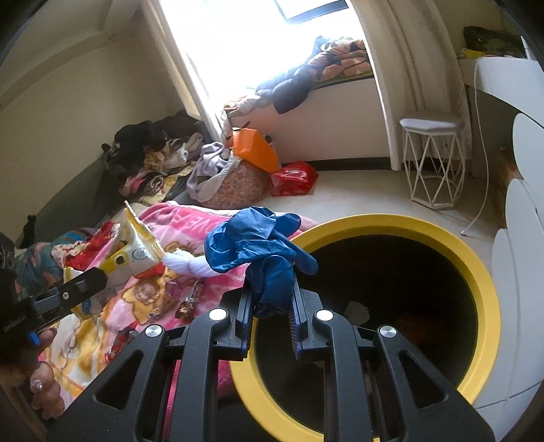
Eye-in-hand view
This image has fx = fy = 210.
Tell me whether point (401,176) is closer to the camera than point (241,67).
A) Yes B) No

A)

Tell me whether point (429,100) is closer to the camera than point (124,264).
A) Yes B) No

B)

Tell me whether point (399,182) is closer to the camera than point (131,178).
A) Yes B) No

A)

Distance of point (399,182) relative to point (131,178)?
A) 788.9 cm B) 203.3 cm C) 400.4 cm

B)

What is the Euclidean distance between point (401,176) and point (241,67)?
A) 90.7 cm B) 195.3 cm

B)

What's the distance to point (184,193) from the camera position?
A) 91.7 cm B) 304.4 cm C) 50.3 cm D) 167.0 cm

D)

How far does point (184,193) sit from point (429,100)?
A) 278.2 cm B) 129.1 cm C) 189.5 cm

C)

